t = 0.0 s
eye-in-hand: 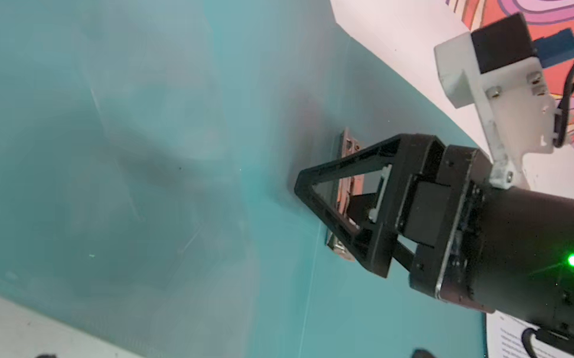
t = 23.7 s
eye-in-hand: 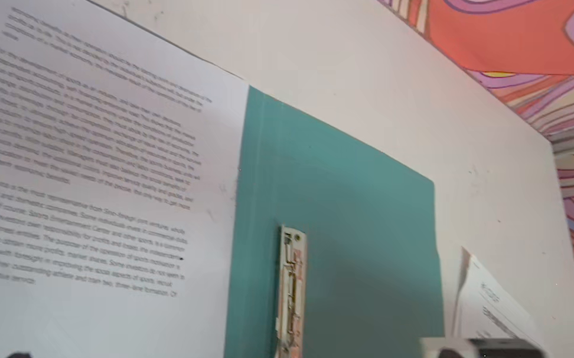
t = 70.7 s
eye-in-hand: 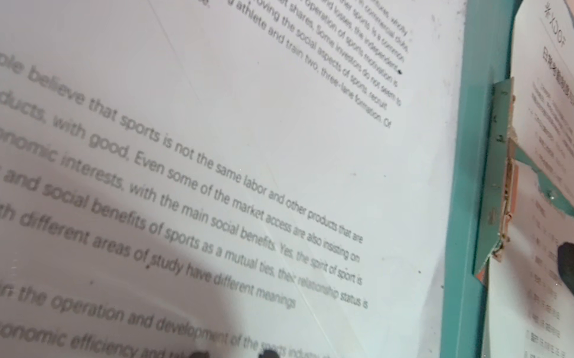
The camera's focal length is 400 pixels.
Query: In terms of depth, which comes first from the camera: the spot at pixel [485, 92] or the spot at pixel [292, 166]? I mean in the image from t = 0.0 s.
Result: the spot at pixel [485, 92]
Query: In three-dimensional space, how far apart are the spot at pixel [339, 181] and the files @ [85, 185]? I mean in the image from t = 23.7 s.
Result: 23.6 cm
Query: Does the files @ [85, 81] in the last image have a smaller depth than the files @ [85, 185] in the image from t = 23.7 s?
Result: yep
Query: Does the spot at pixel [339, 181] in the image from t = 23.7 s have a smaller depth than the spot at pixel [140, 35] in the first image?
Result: nope
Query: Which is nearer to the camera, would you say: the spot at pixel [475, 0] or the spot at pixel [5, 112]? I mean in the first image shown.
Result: the spot at pixel [5, 112]
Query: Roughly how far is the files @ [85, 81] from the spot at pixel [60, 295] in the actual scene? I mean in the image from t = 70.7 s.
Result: 4.3 cm
